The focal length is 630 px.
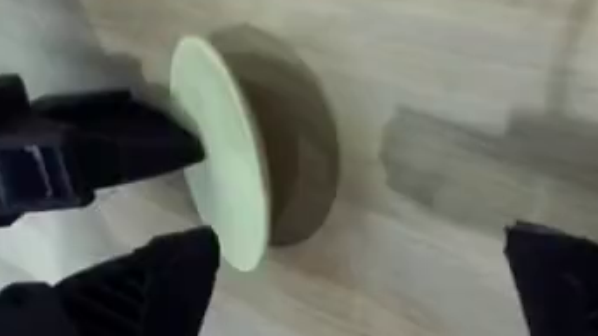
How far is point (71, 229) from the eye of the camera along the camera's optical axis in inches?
18.72

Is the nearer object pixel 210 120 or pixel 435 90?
pixel 435 90

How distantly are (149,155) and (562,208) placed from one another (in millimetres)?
192

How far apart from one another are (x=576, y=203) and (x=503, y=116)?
1.64 inches

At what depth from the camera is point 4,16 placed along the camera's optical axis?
44.6 centimetres

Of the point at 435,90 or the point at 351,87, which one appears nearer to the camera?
the point at 435,90

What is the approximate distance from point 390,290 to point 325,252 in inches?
1.57

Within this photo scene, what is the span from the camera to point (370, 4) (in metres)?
0.26

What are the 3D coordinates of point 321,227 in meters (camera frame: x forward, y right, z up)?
(0.311, 0.011, -0.029)

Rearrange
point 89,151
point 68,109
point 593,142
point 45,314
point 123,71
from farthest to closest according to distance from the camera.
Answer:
point 123,71
point 68,109
point 89,151
point 593,142
point 45,314

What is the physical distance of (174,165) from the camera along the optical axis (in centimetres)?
32.2

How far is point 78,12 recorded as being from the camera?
38.9cm

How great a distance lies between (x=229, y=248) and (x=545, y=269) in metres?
0.19

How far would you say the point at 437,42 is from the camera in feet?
0.80

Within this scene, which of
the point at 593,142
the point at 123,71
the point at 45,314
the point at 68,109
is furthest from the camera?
the point at 123,71

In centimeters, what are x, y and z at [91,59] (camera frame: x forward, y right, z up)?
(39.5, -12.3, 6.4)

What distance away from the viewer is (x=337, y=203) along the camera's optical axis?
30.0cm

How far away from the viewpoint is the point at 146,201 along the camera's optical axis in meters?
0.40

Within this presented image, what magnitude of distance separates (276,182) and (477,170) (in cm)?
11.2

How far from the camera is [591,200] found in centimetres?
21.9

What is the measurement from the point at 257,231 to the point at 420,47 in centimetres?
10.3

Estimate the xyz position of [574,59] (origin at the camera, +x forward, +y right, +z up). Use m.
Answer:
(0.210, 0.094, 0.037)

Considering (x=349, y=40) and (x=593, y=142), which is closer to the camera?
(x=593, y=142)
